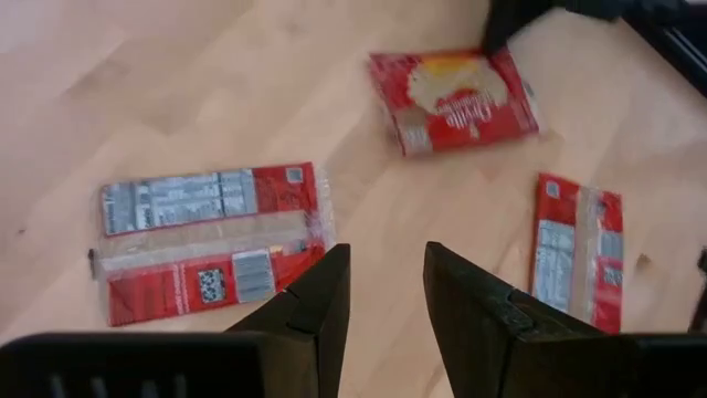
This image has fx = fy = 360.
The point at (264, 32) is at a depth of 32.1 centimetres.
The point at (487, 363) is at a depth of 6.7 centimetres.
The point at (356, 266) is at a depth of 30.5 centimetres.
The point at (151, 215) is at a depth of 26.2 centimetres.
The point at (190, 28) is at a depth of 30.4 centimetres.
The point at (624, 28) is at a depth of 44.3 centimetres.
